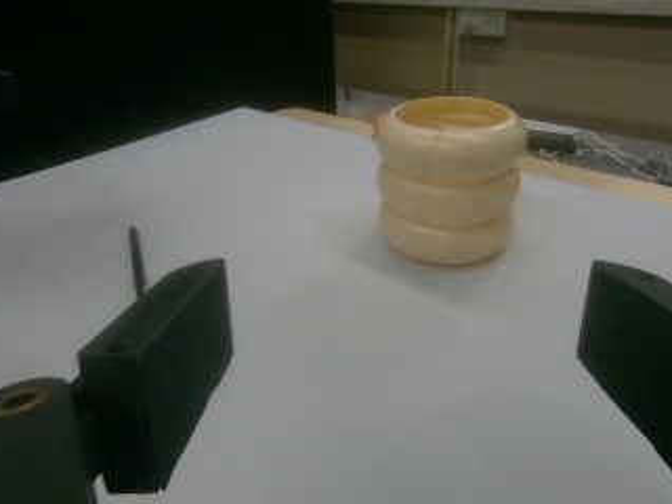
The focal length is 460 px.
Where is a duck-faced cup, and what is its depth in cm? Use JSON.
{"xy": [450, 179], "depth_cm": 29.2}
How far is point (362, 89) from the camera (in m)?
1.997
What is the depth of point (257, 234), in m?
0.383
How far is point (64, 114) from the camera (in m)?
1.099
